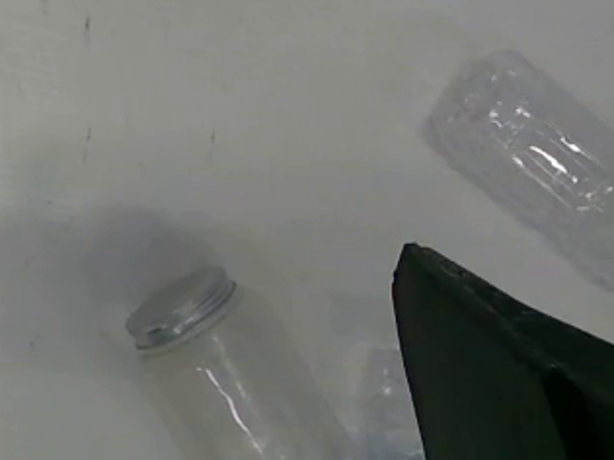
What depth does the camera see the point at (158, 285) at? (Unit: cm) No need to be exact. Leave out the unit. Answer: 38
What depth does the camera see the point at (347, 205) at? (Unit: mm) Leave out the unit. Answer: 417
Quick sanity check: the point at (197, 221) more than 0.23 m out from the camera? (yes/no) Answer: yes
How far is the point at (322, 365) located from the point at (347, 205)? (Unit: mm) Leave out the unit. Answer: 86
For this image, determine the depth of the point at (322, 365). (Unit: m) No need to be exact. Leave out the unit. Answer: 0.42
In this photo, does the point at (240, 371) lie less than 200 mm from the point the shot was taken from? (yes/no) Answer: no
